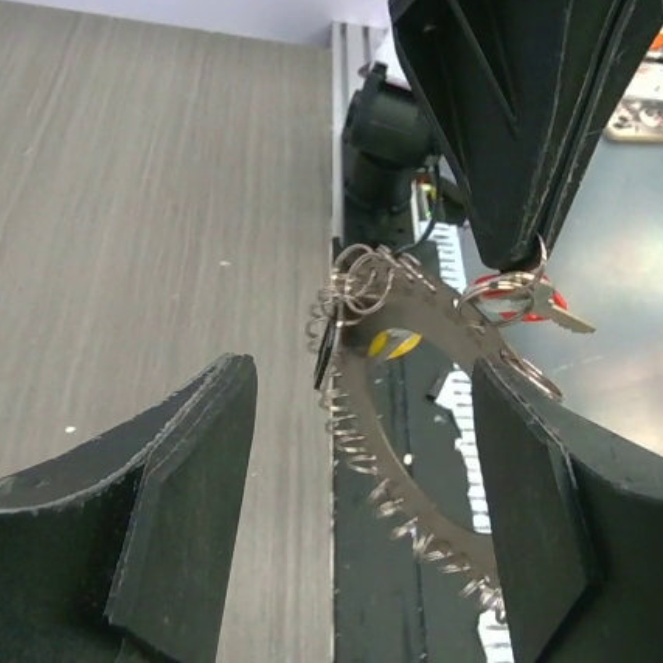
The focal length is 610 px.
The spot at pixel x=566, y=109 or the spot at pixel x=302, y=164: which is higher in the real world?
The spot at pixel x=566, y=109
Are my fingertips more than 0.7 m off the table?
No
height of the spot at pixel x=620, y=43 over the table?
0.369 m
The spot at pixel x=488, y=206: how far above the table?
0.326 m
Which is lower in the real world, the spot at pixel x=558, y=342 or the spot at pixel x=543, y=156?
The spot at pixel x=558, y=342
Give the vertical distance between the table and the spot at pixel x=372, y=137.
0.109 m
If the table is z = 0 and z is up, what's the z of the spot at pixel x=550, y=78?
0.361 m
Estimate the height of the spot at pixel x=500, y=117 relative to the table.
0.344 m
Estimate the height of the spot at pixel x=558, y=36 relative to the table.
0.370 m
